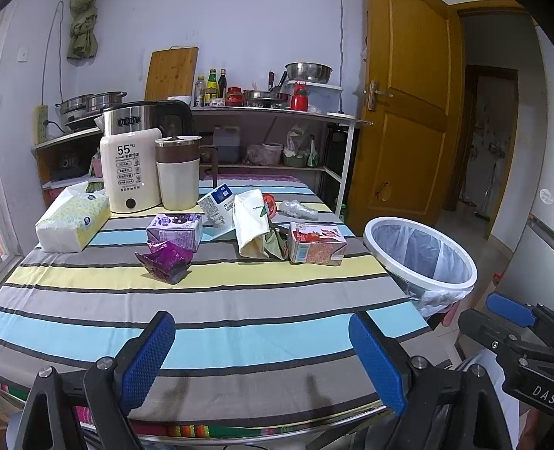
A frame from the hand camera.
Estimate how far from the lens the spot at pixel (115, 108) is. The spot at pixel (115, 108) has a depth from the camera of 32.5 centimetres.
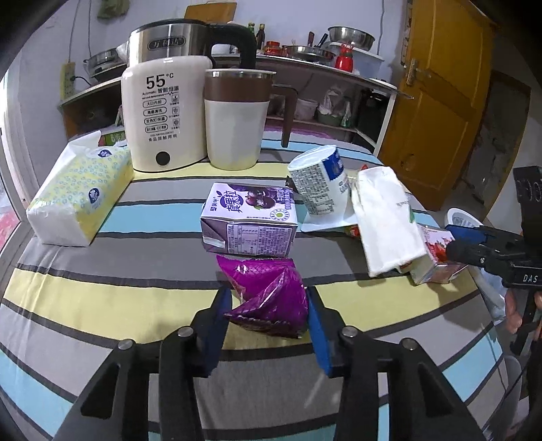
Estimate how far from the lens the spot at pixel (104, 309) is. The spot at pixel (104, 309) has a depth from the camera of 11.3 centimetres.
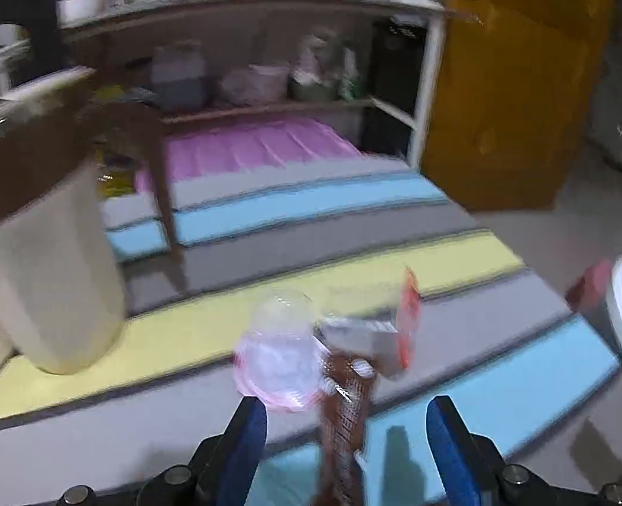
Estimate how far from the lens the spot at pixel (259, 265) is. The spot at pixel (259, 265) has a depth from the camera of 22.9 centimetres.
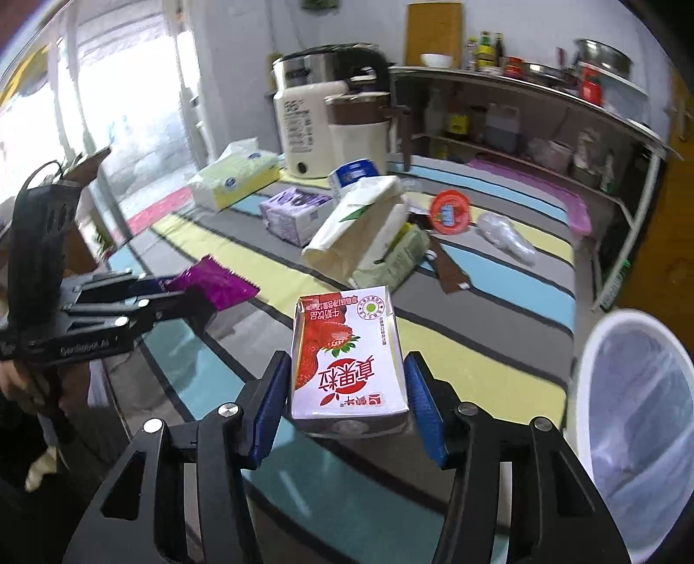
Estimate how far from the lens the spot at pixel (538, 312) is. The spot at pixel (538, 312) has a depth from the camera of 17.4 centimetres.
